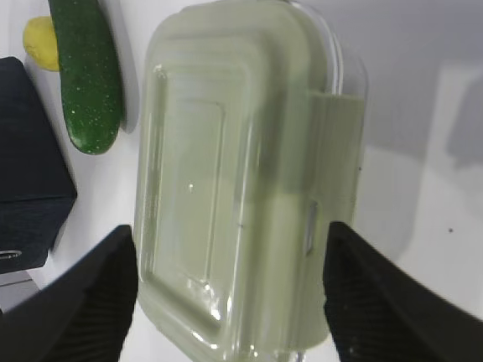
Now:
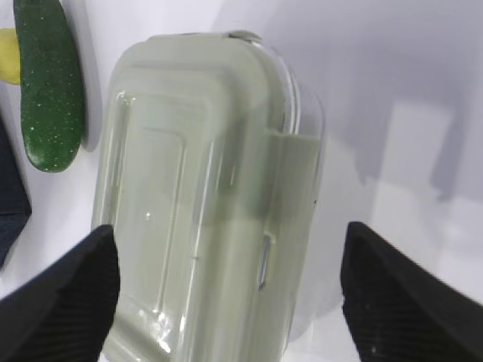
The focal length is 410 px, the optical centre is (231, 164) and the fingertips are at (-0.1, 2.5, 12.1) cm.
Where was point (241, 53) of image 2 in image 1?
[277, 14]
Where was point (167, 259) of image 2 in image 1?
[212, 230]
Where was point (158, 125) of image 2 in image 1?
[196, 96]
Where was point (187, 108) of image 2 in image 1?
[225, 76]
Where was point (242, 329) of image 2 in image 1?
[291, 296]
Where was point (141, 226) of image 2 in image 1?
[184, 198]
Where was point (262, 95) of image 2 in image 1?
[302, 56]
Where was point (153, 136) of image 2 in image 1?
[192, 108]
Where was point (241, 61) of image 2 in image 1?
[278, 23]
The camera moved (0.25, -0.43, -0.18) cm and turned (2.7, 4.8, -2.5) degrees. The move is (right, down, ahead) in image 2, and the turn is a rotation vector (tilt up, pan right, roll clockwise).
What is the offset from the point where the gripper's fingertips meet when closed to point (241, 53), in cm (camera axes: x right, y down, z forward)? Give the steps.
In image 1: (277, 14)
Lens distortion: small
Corrected for the turn = (277, 14) rotated by (-2.7, -4.8, 2.5) degrees = (248, 38)
Disparity in y = 38 - 53 = -15 px
Pixels from centre = 38 - 164 = -126 px
Depth = (focal length × move down - pixels from centre × move ahead) / disparity = (410 × (-0.43) - (-126) × (-0.18)) / (-15) = (-176.3 - 22.68) / (-15) = -198.98 / (-15) = 13.3 cm
Right of the camera = (x - centre x) × depth / focal length = (241 - 231) × 13.3 / 410 = 0.3 cm
Down from the camera = (y - centre y) × depth / focal length = (53 - 164) × 13.3 / 410 = -3.6 cm
From the fingertips = (right, down, depth) - fingertips = (0.3, -3.6, 13.3) - (-0.1, 2.5, 12.1) = (0.4, -6.1, 1.2) cm
Would the fingertips close on that exact spot? no
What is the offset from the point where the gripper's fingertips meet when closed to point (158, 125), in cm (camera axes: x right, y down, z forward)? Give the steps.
In image 1: (196, 96)
Lens distortion: small
Corrected for the turn = (196, 96) rotated by (-2.7, -4.8, 2.5) degrees = (164, 113)
Disparity in y = 113 - 125 = -12 px
Pixels from centre = 113 - 164 = -51 px
Depth = (focal length × move down - pixels from centre × move ahead) / disparity = (410 × (-0.43) - (-51) × (-0.18)) / (-12) = (-176.3 - 9.18) / (-12) = -185.48 / (-12) = 15.5 cm
Right of the camera = (x - centre x) × depth / focal length = (158 - 231) × 15.5 / 410 = -2.8 cm
Down from the camera = (y - centre y) × depth / focal length = (125 - 164) × 15.5 / 410 = -1.5 cm
From the fingertips = (right, down, depth) - fingertips = (-2.8, -1.5, 15.5) - (-0.1, 2.5, 12.1) = (-2.7, -4.0, 3.4) cm
Would the fingertips close on that exact spot? no
